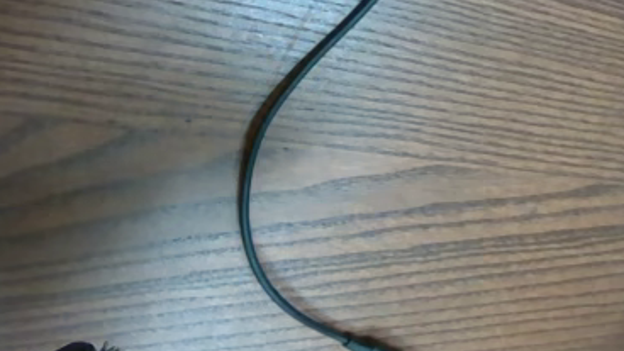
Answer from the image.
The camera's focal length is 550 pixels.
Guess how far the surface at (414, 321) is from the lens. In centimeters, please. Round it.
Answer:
About 27 centimeters.
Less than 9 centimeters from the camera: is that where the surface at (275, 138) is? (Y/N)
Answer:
N.
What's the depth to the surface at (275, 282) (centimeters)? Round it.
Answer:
About 25 centimeters.
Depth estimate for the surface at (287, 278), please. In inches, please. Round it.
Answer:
About 10 inches.
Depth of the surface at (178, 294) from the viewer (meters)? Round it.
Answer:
About 0.24 meters.
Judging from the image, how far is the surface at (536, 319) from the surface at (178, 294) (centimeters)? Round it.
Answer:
About 19 centimeters.
